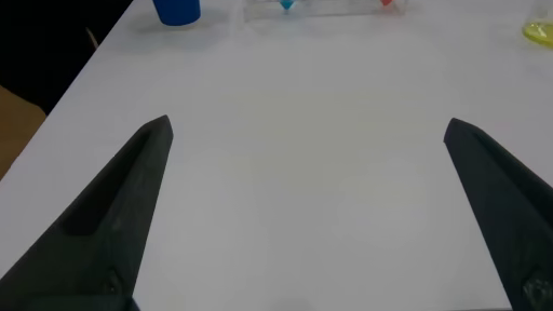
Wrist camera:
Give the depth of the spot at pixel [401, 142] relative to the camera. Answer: 31.3 centimeters
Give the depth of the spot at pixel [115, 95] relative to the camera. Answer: 38.2 centimeters
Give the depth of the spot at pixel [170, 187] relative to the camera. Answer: 28.5 centimeters
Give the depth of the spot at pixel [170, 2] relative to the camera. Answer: 46.1 centimeters
